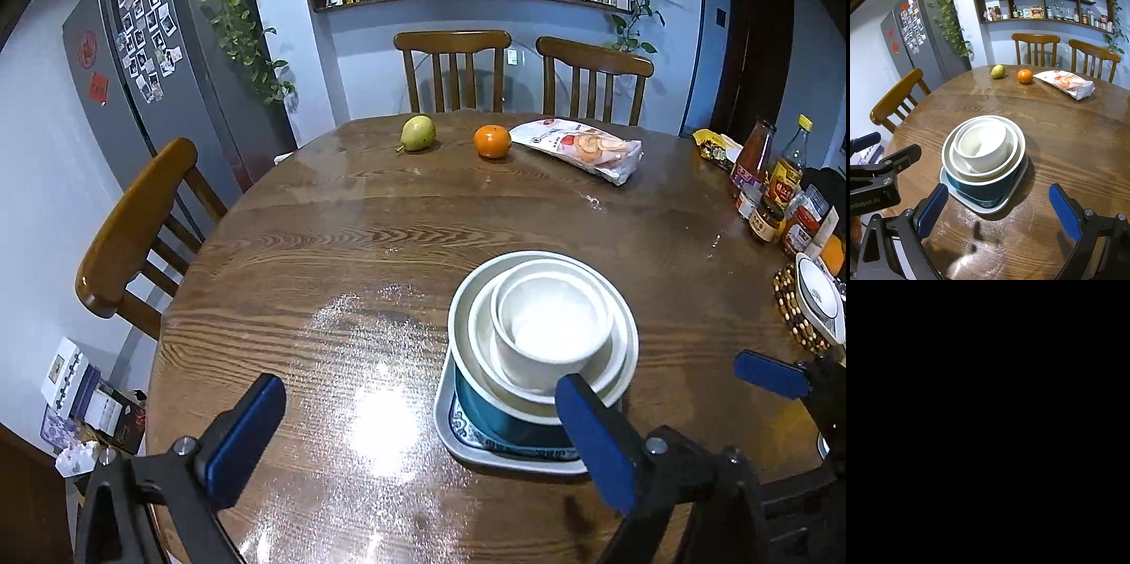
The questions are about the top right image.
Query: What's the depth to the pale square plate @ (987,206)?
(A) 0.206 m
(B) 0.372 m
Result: A
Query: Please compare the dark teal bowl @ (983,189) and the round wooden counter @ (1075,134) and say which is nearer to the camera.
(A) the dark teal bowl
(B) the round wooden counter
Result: A
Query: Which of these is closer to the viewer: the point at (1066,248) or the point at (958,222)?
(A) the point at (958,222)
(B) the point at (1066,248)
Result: B
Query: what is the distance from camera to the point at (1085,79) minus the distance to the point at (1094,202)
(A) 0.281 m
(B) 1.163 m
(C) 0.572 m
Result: A
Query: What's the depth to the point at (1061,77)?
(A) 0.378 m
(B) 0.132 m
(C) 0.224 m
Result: A
